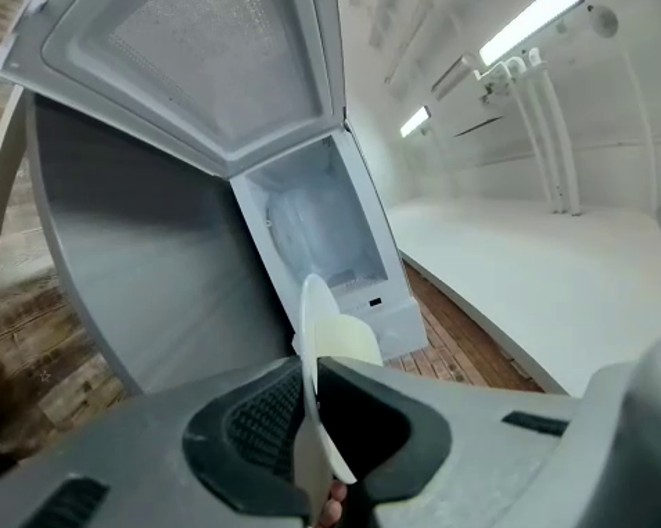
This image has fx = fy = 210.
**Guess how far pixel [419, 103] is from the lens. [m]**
I'd estimate 3.375 metres.

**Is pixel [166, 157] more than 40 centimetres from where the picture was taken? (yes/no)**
no

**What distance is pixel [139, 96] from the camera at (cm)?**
Around 11.6 centimetres.

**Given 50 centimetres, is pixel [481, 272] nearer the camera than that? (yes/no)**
no

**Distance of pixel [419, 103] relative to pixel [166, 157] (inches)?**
Somewhere around 188.6 inches.

